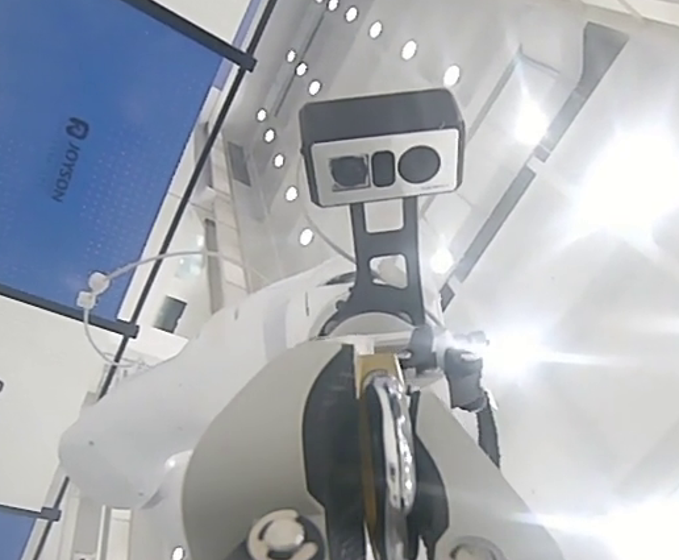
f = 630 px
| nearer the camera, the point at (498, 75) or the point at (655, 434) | the point at (655, 434) |
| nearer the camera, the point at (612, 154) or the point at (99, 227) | the point at (99, 227) |
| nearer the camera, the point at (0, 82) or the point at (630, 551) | the point at (0, 82) |
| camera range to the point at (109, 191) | 3.18 meters |
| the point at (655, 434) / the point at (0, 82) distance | 4.55 meters |
